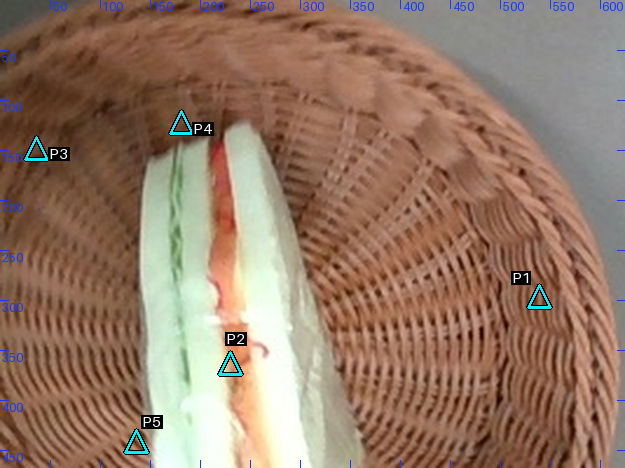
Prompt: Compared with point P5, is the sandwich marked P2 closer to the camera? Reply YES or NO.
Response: YES

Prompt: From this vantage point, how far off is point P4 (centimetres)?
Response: 35.5 cm

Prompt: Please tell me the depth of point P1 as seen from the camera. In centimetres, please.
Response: 33.7 cm

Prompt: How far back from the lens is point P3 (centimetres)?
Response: 36.1 cm

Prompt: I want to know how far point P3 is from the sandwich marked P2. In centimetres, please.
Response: 12.9 cm

